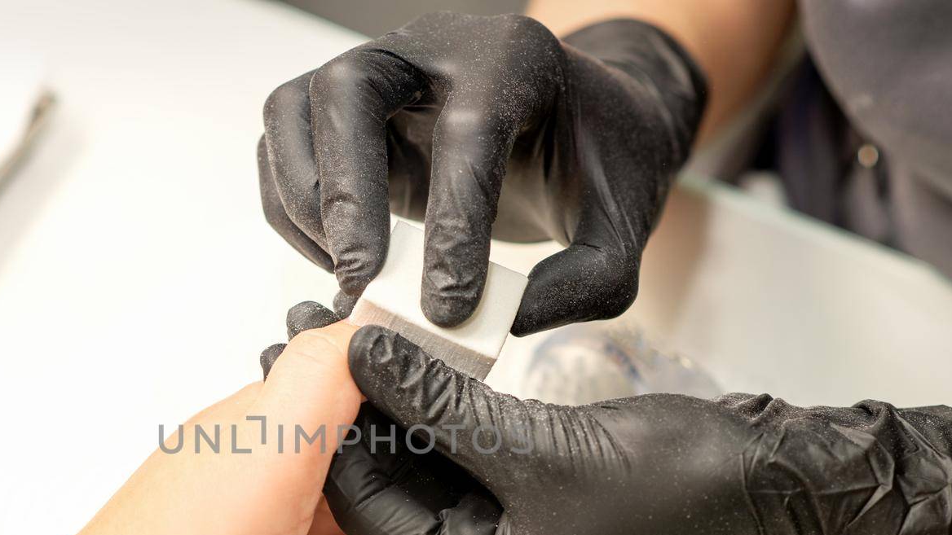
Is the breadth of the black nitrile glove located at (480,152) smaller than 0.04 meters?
no
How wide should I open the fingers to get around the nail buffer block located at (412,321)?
approx. 0.029 meters
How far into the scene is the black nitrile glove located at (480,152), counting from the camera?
approx. 0.390 meters
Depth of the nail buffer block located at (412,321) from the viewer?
approx. 0.384 meters
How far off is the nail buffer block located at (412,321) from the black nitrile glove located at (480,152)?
approx. 0.049 meters
